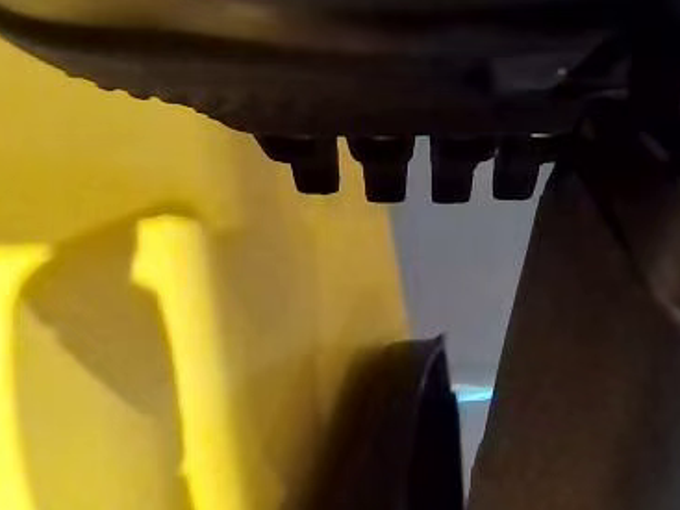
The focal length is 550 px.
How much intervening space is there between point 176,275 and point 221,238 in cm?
1.9

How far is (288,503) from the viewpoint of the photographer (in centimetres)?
16.9

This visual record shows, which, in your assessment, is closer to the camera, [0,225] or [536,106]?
[536,106]

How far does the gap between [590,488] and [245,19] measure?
0.063 m

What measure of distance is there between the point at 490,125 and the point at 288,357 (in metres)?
0.130

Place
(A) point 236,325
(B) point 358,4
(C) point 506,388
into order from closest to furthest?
(B) point 358,4 → (C) point 506,388 → (A) point 236,325

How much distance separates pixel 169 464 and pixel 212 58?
0.388 ft

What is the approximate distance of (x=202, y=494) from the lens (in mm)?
156

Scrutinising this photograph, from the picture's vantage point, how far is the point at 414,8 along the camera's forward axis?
4.9 cm

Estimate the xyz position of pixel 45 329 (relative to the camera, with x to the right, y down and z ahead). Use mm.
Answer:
(-61, 15, 128)

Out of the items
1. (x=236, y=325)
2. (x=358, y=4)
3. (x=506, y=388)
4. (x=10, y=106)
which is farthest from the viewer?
(x=236, y=325)

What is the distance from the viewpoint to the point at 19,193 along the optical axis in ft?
0.414

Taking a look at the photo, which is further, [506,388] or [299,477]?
[299,477]

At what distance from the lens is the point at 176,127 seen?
160 millimetres

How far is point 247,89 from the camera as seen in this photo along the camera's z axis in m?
0.070

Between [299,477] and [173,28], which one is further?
[299,477]

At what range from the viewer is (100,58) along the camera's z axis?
64 mm

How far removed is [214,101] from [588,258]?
0.169 ft

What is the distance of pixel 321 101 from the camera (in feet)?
0.234

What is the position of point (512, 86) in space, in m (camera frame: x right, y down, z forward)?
(0.020, -0.019, 0.061)

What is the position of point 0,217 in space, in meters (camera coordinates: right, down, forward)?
(-0.067, -0.008, 0.123)

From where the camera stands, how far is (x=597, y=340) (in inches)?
2.36

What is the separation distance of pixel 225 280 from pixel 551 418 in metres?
0.118
